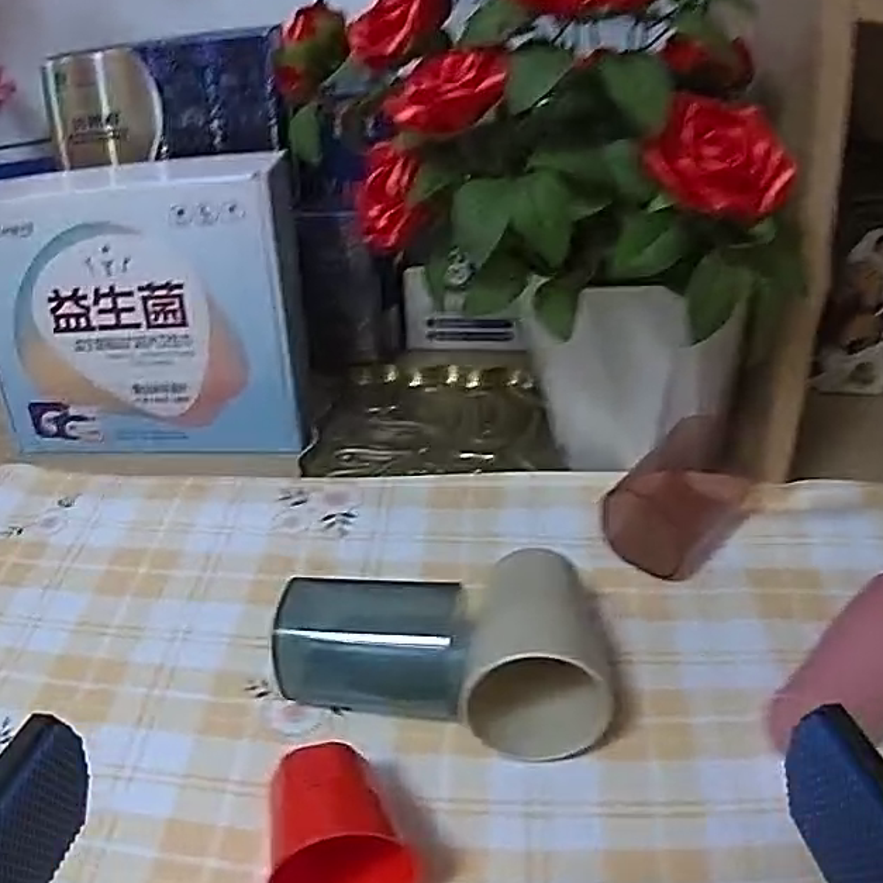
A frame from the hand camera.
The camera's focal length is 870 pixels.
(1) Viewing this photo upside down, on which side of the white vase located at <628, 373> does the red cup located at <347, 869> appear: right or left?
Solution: Right.
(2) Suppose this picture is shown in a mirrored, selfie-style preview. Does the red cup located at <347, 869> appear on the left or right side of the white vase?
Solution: Right.
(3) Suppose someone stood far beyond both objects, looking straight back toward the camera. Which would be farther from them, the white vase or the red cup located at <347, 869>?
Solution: The red cup.
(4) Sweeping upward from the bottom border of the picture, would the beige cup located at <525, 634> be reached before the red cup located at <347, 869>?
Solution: No.
